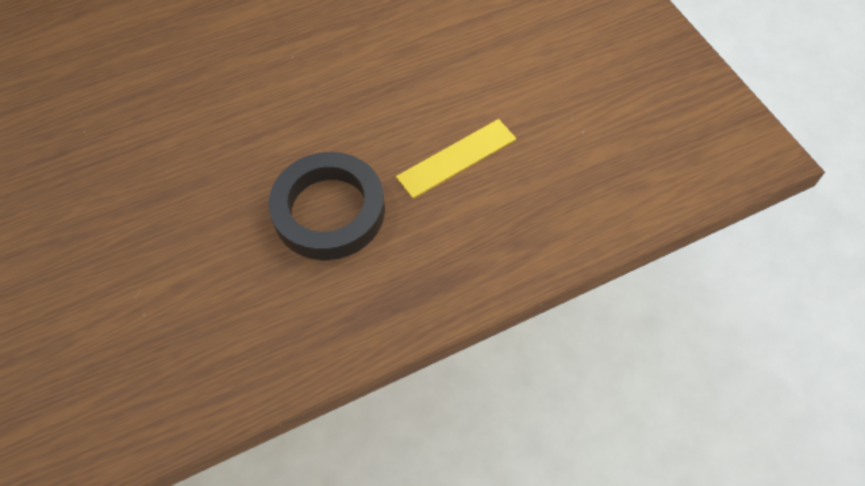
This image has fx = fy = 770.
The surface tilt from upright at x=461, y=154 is 90°.
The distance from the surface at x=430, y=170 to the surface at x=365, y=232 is 10.7cm.
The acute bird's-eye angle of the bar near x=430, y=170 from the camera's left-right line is 34°.
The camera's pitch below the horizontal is 61°.
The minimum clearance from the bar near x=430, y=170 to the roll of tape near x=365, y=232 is 2.1cm.
